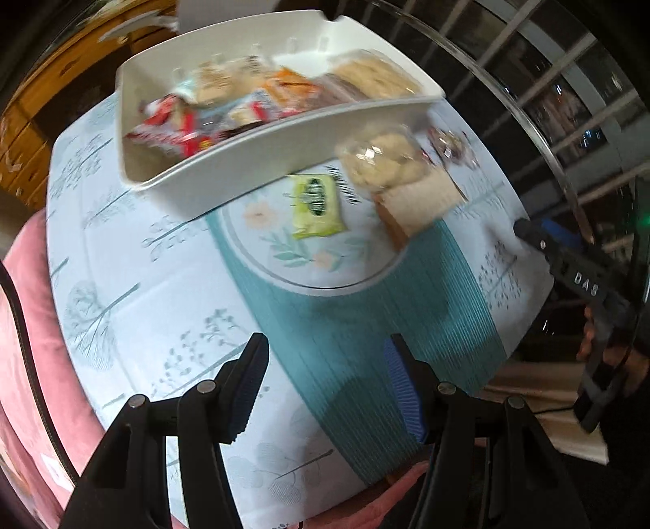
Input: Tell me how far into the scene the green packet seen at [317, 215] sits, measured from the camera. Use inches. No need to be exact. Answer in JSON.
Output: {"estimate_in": 9}
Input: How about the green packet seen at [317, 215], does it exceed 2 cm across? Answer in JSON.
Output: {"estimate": true}
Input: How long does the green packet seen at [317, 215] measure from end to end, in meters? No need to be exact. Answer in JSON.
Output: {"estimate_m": 0.06}
